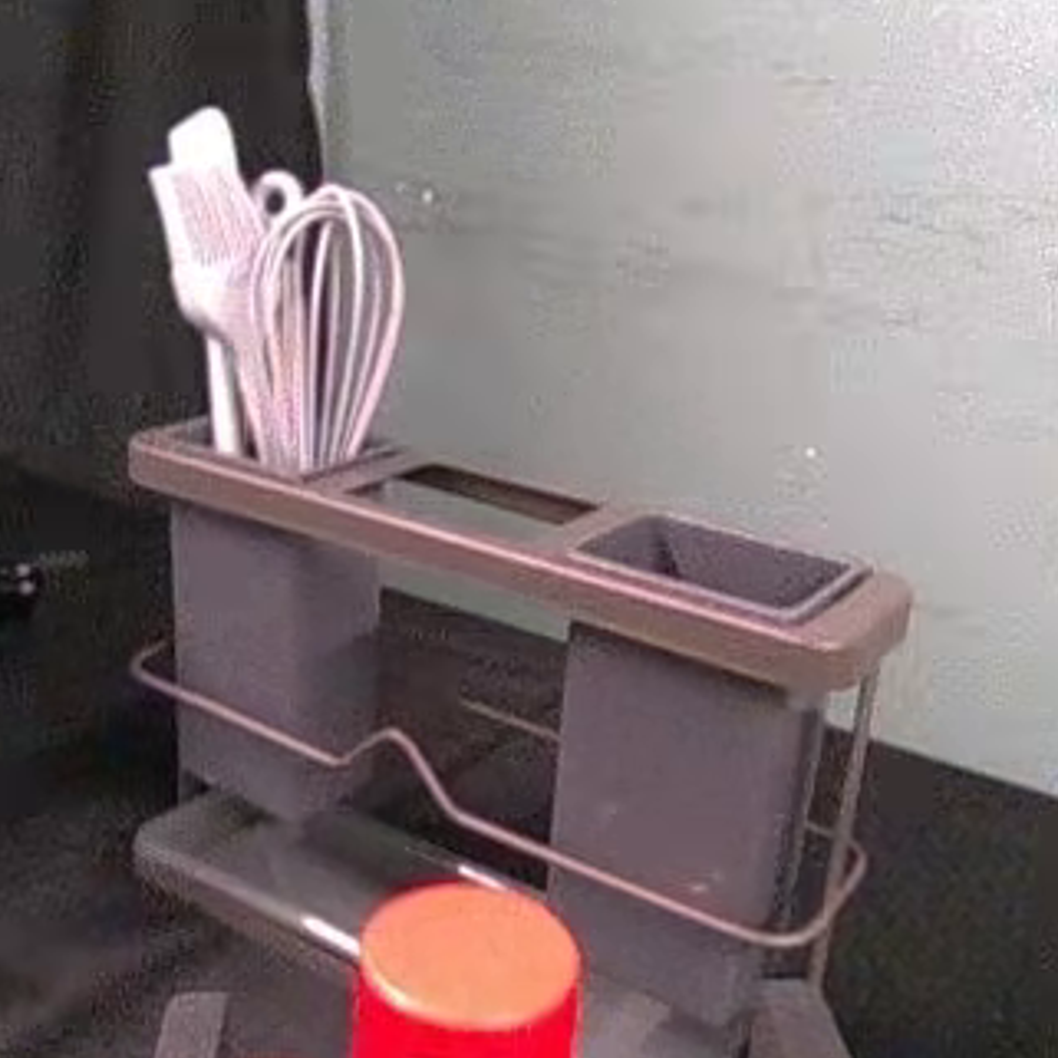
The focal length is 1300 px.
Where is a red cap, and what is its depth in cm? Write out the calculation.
Pixel: (466, 993)
Opposite edges: (358, 1012), (574, 1032)
Span in the image = sqrt((574 - 358)**2 + (1032 - 1012)**2) = 217 px
Physical span ~ 2.7 cm
Depth = focal length * physical span / span in the image = 1300 * 2.7 / 217 = 16.2 cm
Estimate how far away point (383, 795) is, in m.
0.53
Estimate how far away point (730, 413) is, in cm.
90.2
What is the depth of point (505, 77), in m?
0.93
